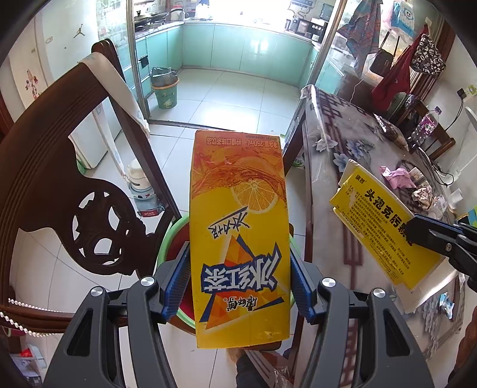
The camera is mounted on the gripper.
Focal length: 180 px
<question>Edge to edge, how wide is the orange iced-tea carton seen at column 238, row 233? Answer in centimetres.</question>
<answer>approximately 5.4 centimetres</answer>
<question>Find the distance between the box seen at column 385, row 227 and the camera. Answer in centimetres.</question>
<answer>approximately 10.4 centimetres</answer>
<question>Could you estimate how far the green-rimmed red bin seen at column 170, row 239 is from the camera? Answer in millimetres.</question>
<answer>approximately 295 millimetres</answer>
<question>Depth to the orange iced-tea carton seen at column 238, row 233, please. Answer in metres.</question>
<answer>approximately 0.096 metres</answer>
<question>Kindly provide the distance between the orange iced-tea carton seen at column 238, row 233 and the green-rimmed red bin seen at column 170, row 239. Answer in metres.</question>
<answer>approximately 0.236 metres</answer>
